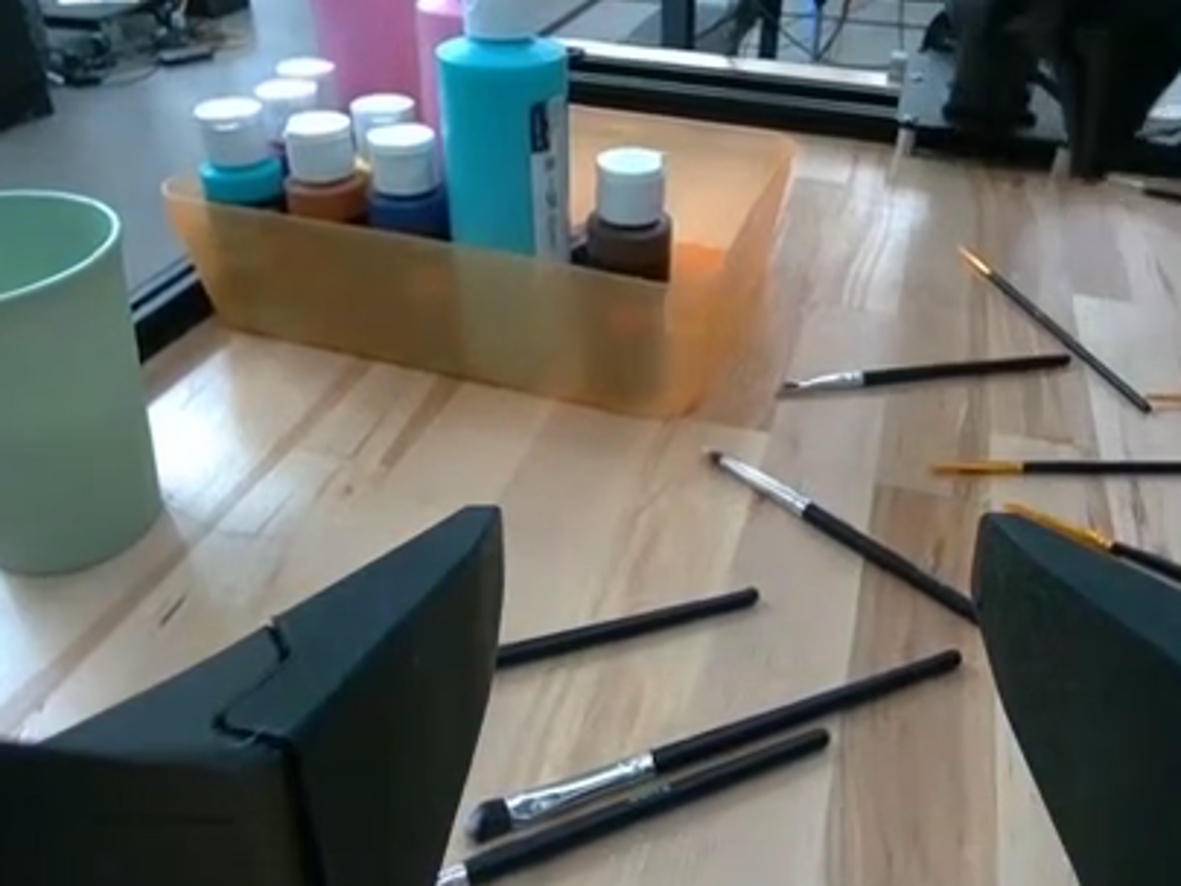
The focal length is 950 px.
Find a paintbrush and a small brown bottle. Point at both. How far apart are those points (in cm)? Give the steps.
Paintbrush: at (526, 808), depth ≈ 24.4 cm
Small brown bottle: at (325, 193), depth ≈ 38.6 cm
Offset across the image ≈ 21.7 cm
Depth offset = 38.6 − 24.4 = 14.2 cm
Distance = √(offset across the image² + depth offset²) = √(21.7² + 14.2²) = 25.9 cm
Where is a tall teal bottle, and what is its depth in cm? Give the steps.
Pixel: (500, 65)
Edge pixels: (445, 112), (568, 109)
Apparent size = √((568 − 445)² + (112 − 109)²) = 123 px
Actual size ≈ 4.5 cm
Depth = focal length × actual size / apparent size = 950 × 4.5 / 123 = 34.8 cm
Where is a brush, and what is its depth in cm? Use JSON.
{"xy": [785, 496], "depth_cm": 34.9}
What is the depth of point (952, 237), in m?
0.552
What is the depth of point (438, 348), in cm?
40.4
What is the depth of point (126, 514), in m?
0.318
